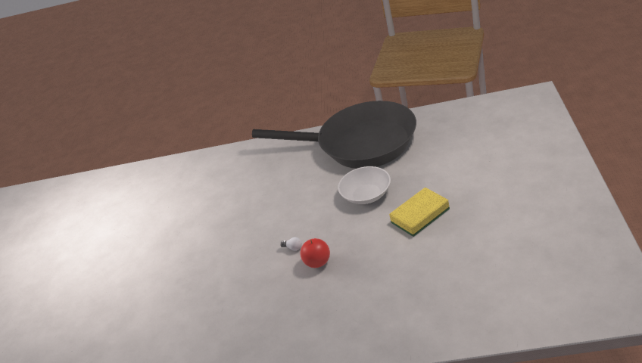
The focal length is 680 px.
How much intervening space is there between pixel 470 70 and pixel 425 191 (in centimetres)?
140.9

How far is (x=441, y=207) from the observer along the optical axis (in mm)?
1401

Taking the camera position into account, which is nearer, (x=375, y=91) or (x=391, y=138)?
(x=391, y=138)

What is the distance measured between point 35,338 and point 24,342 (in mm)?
24

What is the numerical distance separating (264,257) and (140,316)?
0.278 meters

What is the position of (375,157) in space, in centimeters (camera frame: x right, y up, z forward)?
(12.2, 5.4, 154.2)

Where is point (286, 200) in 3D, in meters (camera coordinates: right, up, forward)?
(-0.079, -0.044, 1.567)

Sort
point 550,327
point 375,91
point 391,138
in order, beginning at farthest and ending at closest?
point 375,91 → point 391,138 → point 550,327

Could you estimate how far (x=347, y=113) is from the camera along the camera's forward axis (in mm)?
1728

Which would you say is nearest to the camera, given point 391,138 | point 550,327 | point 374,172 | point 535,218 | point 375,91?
point 550,327

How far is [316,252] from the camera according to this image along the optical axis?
1.343 meters

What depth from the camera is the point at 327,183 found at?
1582mm

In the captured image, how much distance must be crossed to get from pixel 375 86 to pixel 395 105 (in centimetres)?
115.6

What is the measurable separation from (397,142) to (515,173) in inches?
11.81

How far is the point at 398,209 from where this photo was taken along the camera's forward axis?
141.6 centimetres

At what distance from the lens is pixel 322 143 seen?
1.651 meters

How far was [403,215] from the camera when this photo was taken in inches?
55.04

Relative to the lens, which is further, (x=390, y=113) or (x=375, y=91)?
(x=375, y=91)

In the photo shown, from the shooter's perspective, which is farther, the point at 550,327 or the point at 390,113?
the point at 390,113

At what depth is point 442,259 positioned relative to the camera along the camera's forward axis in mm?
1317

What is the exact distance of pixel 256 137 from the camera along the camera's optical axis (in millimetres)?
1692

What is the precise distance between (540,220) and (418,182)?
28.6cm

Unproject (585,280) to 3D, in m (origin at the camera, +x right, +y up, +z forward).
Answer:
(0.466, -0.175, 1.201)
